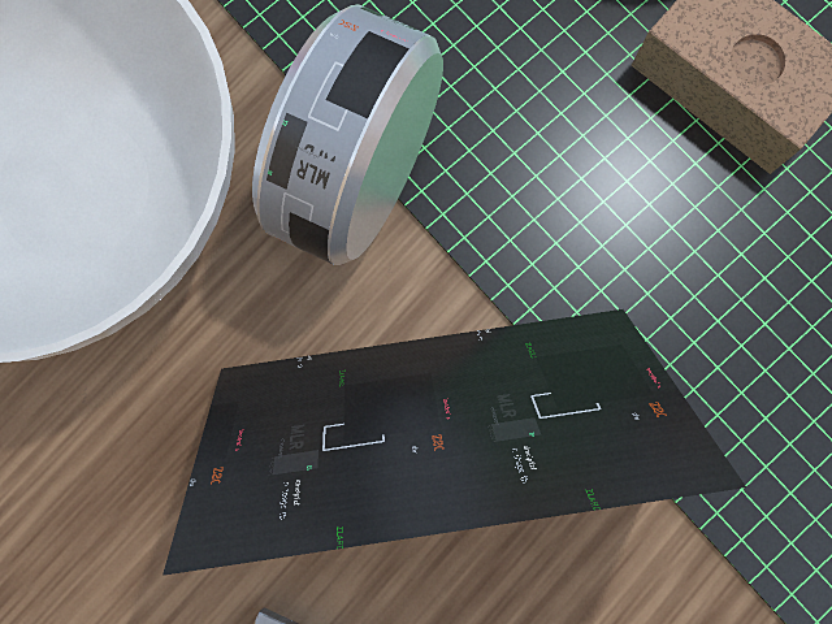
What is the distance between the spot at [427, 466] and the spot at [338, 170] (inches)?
about 3.7in
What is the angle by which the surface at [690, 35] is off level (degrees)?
about 0 deg
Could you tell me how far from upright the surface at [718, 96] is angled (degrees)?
about 0 deg
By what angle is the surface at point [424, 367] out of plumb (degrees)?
about 36 deg
